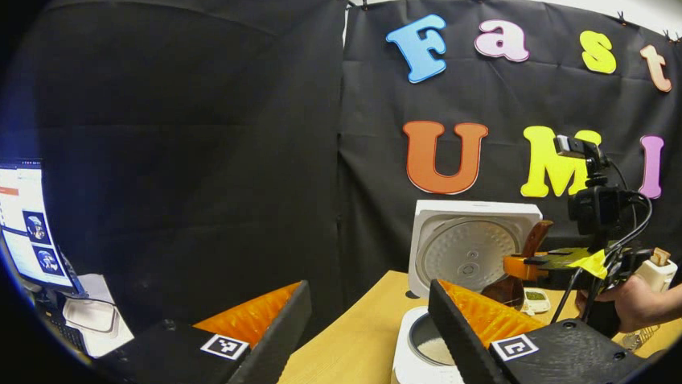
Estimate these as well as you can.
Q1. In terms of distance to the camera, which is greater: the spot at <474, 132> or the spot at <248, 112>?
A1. I think the spot at <474, 132>.

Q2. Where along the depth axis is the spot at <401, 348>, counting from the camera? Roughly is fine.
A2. That's 33 centimetres.

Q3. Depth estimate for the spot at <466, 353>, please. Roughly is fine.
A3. I'd estimate 8 centimetres.

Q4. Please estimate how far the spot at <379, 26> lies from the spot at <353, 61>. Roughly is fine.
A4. The distance is about 23 centimetres.

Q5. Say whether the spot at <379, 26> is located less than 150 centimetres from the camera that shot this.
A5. yes

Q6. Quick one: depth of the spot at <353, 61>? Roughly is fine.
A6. Roughly 96 centimetres from the viewpoint.

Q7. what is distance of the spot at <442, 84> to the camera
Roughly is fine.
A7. The camera is 83 centimetres from the spot at <442, 84>.

